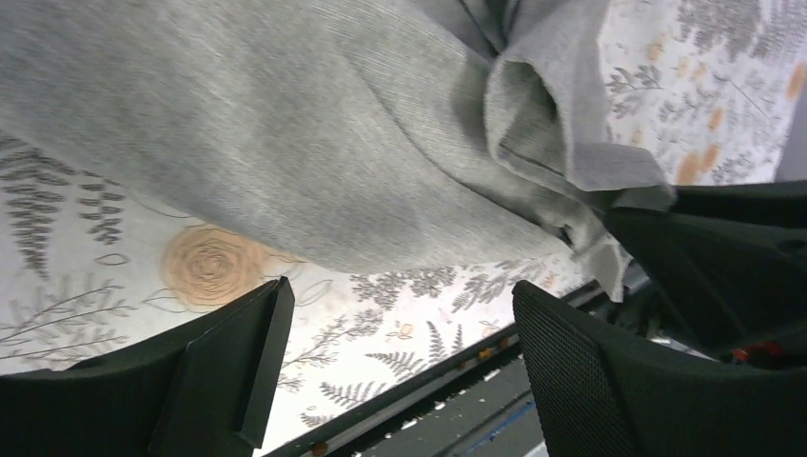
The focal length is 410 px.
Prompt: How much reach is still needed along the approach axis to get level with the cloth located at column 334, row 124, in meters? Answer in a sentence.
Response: In the gripper's forward direction, the gap from the tips to the cloth located at column 334, row 124 measures 0.065 m.

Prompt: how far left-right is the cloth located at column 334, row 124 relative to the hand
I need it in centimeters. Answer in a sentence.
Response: The arm's lateral step to align the jaws with the cloth located at column 334, row 124 is 2.8 cm left.

